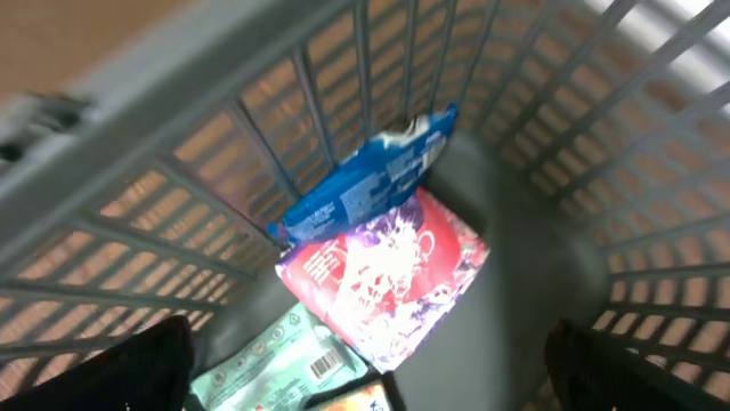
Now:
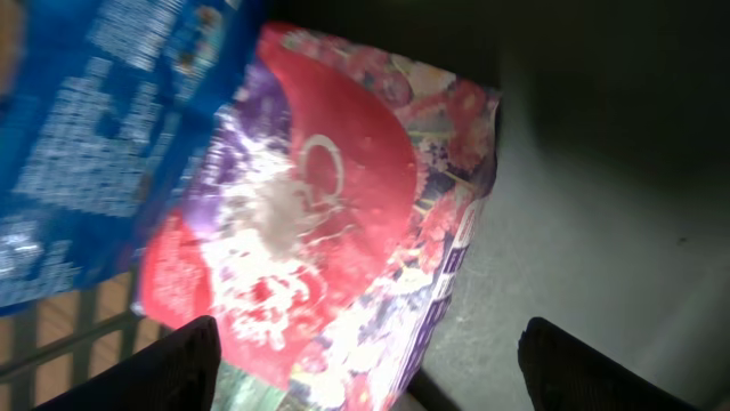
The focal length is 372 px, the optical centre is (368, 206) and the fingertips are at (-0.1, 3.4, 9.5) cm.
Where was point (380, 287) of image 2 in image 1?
[428, 297]
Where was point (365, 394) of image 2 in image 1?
[400, 346]
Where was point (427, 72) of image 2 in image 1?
[470, 230]
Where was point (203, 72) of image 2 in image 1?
[402, 191]
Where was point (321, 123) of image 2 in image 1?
[431, 227]
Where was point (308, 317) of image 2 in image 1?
[391, 300]
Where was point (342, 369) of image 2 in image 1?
[396, 329]
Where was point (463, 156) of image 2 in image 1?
[475, 261]
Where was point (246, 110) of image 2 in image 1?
[405, 211]
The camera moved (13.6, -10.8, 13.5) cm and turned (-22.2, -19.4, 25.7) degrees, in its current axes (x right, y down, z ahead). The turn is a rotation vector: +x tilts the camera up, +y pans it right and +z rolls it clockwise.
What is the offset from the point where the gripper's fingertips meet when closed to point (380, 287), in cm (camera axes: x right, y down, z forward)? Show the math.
In image 1: (428, 297)
Lens distortion: small
With the camera's turn undone = (428, 297) rotated by (22.2, 19.4, -25.7) degrees = (573, 86)
Disparity in y = 86 − 287 = -201 px
Pixels from centre = 86 − 206 = -120 px
Depth = (focal length × move down − pixels from centre × move ahead) / disparity = (372 × (-10.8) − (-120) × 13.5) / (-201) = (-4017.6 − (-1620)) / (-201) = -2397.6 / (-201) = 11.9 cm
Right of the camera = (x − centre x) × depth / focal length = (380 − 368) × 11.9 / 372 = 0.4 cm
Down from the camera = (y − centre y) × depth / focal length = (287 − 206) × 11.9 / 372 = 2.6 cm
From the fingertips = (right, down, depth) − fingertips = (0.4, 2.6, 11.9) − (-0.1, 3.4, 9.5) = (0.5, -0.8, 2.4) cm
Would closing now pinch that exact spot? no
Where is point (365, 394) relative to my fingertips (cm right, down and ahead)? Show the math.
In image 1: (400, 346)
Lens distortion: small
With the camera's turn undone = (400, 346) rotated by (22.2, 19.4, -25.7) degrees = (558, 148)
Disparity in y = 148 − 394 = -246 px
Pixels from centre = 148 − 206 = -58 px
Depth = (focal length × move down − pixels from centre × move ahead) / disparity = (372 × (-10.8) − (-58) × 13.5) / (-246) = (-4017.6 − (-783)) / (-246) = -3234.6 / (-246) = 13.1 cm
Right of the camera = (x − centre x) × depth / focal length = (365 − 368) × 13.1 / 372 = -0.1 cm
Down from the camera = (y − centre y) × depth / focal length = (394 − 206) × 13.1 / 372 = 6.6 cm
From the fingertips = (right, down, depth) − fingertips = (-0.1, 6.6, 13.1) − (-0.1, 3.4, 9.5) = (0.0, 3.2, 3.6) cm
Would closing now pinch that exact spot? no
